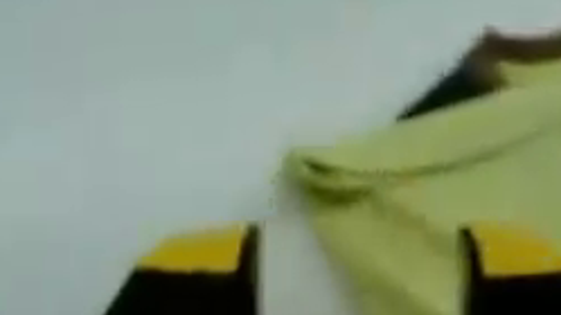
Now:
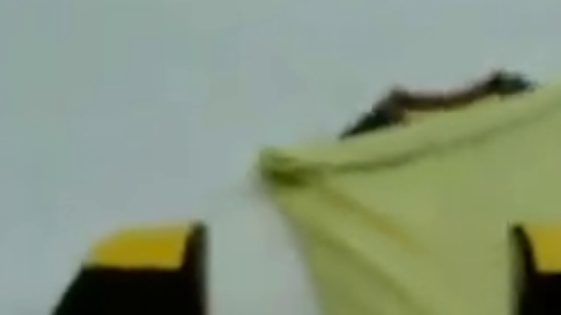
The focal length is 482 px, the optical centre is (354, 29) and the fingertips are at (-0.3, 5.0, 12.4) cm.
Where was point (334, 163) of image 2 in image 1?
[396, 170]
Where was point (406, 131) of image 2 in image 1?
[499, 103]
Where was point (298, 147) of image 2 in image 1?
[342, 139]
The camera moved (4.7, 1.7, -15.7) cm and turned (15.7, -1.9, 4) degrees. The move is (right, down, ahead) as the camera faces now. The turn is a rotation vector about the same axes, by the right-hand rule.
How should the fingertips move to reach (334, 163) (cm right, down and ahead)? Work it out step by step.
Same point in image 1: (396, 170)
Lens distortion: small
With the camera's turn undone = (396, 170) rotated by (-15.7, 1.9, -4) degrees = (435, 327)
Disparity in y = 327 − 163 = 164 px
Pixels from centre = 327 − 29 = 298 px
Depth = (focal length × move down − pixels from centre × move ahead) ÷ disparity = (482 × 1.7 − 298 × (-15.7)) ÷ 164 = (819.4 − (-4678.6)) ÷ 164 = 5498 ÷ 164 = 33.5 cm
Right of the camera ≈ -1.4 cm
Down from the camera ≈ 9.6 cm
Offset = (right, down, depth) − fingertips = (-1.4, 9.6, 33.5) − (-0.3, 5.0, 12.4) = (-1.1, 4.6, 21.1) cm
Between the fingers? no
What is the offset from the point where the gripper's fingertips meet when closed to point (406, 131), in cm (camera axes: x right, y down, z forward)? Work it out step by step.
Same point in image 1: (499, 103)
Lens distortion: small
With the camera's turn undone = (499, 103) rotated by (-15.7, 1.9, -4) degrees = (540, 237)
Disparity in x = 540 − 406 = 134 px
Pixels from centre = 540 − 354 = 186 px
Depth = (focal length × move right − pixels from centre × move ahead) ÷ disparity = (482 × 4.7 − 186 × (-15.7)) ÷ 134 = (2265.4 − (-2920.2)) ÷ 134 = 5185.6 ÷ 134 = 38.7 cm
Right of the camera ≈ 4.3 cm
Down from the camera ≈ 8.4 cm
Offset = (right, down, depth) − fingertips = (4.3, 8.4, 38.7) − (-0.3, 5.0, 12.4) = (4.6, 3.4, 26.3) cm
Between the fingers? no
